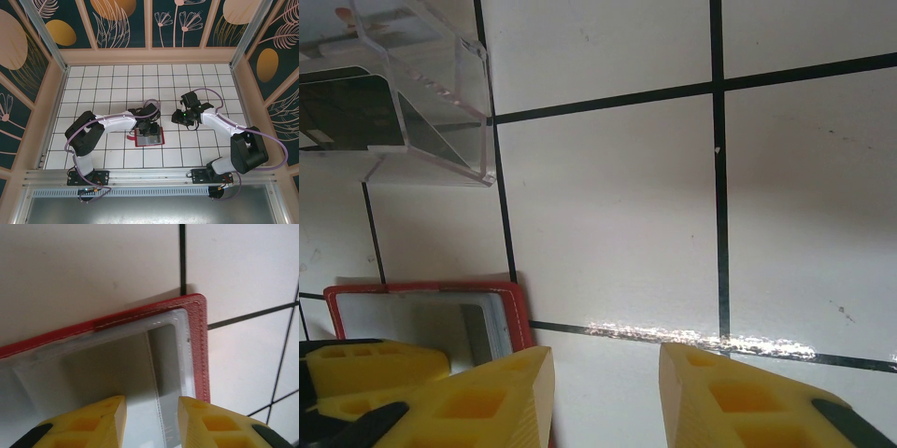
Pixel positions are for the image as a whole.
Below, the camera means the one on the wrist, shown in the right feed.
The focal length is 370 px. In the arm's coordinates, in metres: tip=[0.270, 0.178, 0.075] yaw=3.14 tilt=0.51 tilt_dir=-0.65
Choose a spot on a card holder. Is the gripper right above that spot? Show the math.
Card holder: at (431, 303)
Spot straight below the gripper: (669, 286)
Gap right in the image ≈ -0.128 m
Gap up in the image ≈ -0.021 m
Image right, in the arm's axes = (cos(yaw), sin(yaw)) = (cos(3.14), sin(3.14)) = (-1.000, 0.002)
Image up, in the arm's axes = (-sin(yaw), cos(yaw)) = (-0.002, -1.000)
Move = gap right × image right + gap up × image up = -0.128 × (-1.000, 0.002) + (-0.021) × (-0.002, -1.000) = (0.128, 0.021) m
Goal = tip + move = (0.270, 0.178) + (0.128, 0.021) = (0.398, 0.199) m
Length of the move = √(0.128² + 0.021²) = 0.130 m
Lined up (within 0.02 m)? 0.130 ≥ 0.02, so no
